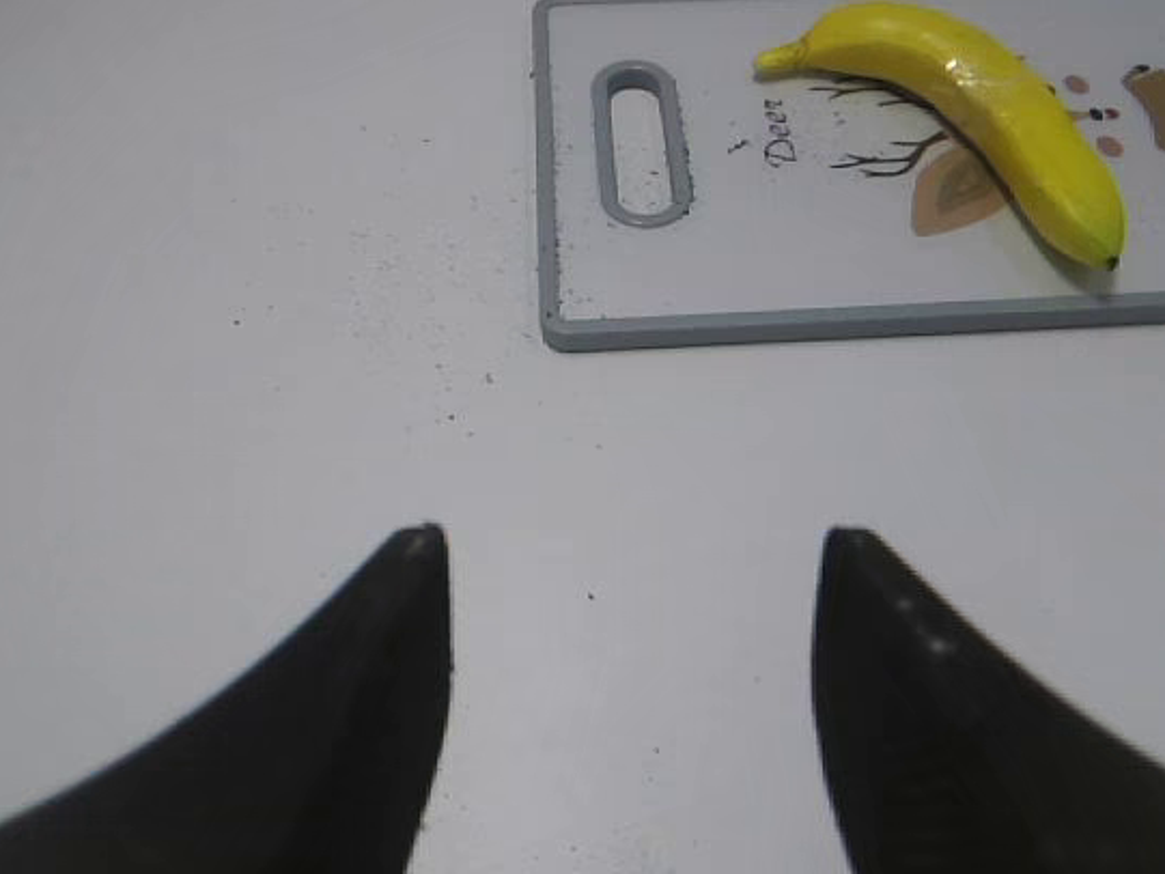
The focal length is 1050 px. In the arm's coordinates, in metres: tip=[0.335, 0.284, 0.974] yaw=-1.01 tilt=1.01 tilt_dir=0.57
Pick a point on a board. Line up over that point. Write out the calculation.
Board: at (567, 164)
Spot straight below the gripper: below the picture
Offset right in the picture ≈ -0.030 m
Offset up in the picture ≈ 0.301 m
Picture right, in the arm's axes = (cos(yaw), sin(yaw)) = (cos(-1.01), sin(-1.01)) = (0.532, -0.847)
Picture up, in the arm's axes = (-sin(yaw), cos(yaw)) = (0.847, 0.532)
Move = offset right × picture right + offset up × picture up = -0.030 × (0.532, -0.847) + 0.301 × (0.847, 0.532) = (0.239, 0.186) m
Target = tip + move = (0.335, 0.284) + (0.239, 0.186) = (0.574, 0.470) m
Length of the move = √(0.239² + 0.186²) = 0.303 m
Lined up already (within 0.02 m)? 0.303 ≥ 0.02, so no
